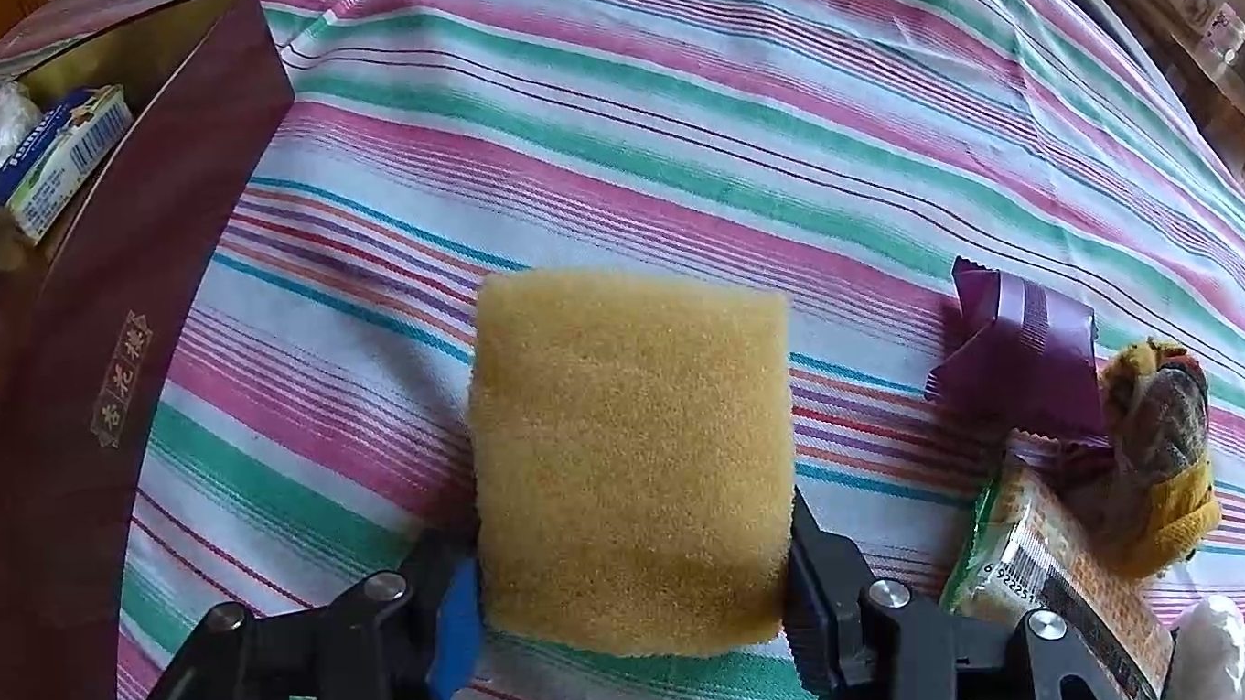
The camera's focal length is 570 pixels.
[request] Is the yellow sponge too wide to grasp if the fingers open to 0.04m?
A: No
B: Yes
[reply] B
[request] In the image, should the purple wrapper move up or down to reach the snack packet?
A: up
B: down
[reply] B
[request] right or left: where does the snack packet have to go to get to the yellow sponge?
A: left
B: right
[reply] A
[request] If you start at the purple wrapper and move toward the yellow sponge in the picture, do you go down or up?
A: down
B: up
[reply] A
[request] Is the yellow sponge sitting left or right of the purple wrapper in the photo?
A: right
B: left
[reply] B
